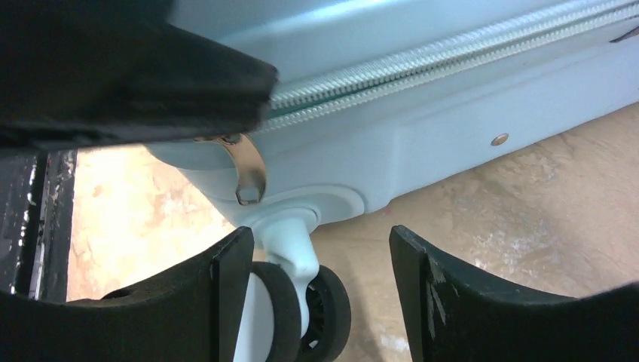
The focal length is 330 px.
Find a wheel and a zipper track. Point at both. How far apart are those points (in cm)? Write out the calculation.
Wheel: at (325, 339), depth ≈ 15.8 cm
Zipper track: at (378, 78), depth ≈ 10.4 cm
Gap in the image plane ≈ 11.0 cm
Depth gap = 15.8 - 10.4 = 5.4 cm
Total distance = sqrt(gap in the image plane^2 + depth gap^2) = sqrt(11.0^2 + 5.4^2) = 12.3 cm
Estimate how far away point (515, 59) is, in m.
0.130
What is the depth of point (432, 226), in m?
0.215
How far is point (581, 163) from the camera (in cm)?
22.0
